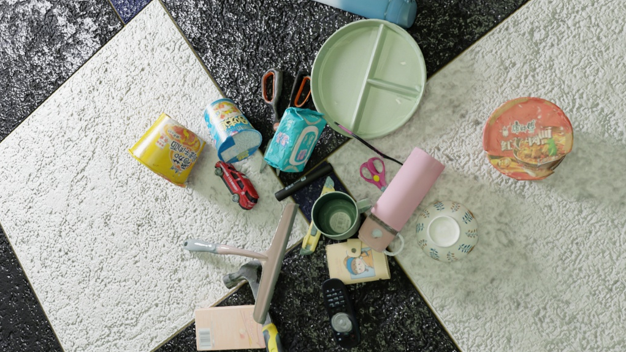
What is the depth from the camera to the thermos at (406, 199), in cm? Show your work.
Edge pixels: (431, 156), (367, 245)
Real size across the view ≈ 20.1 cm
Size in pixels = √((431 - 367)² + (245 - 156)²) = 110 px
Focal length ≈ 560 px
Distance from the camera = focal length · real size / size in pixels = 560 · 20.1 / 110 = 102.3 cm
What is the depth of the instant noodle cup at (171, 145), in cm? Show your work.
Edge pixels: (129, 148), (184, 185)
Real size across the view ≈ 14.0 cm
Size in pixels = √((184 - 129)² + (185 - 148)²) = 66 px
Distance from the camera = focal length · real size / size in pixels = 560 · 14.0 / 66 = 118.8 cm
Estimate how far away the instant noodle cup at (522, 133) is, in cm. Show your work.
Edge pixels: (482, 138), (573, 138)
Real size across the view ≈ 15.6 cm
Size in pixels = 573 - 482 = 91 px
Distance from the camera = focal length · real size / size in pixels = 560 · 15.6 / 91 = 96.0 cm
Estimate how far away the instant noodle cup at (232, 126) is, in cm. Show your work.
Edge pixels: (221, 98), (244, 158)
Real size across the view ≈ 13.3 cm
Size in pixels = √((244 - 221)² + (158 - 98)²) = 64 px
Distance from the camera = focal length · real size / size in pixels = 560 · 13.3 / 64 = 116.4 cm
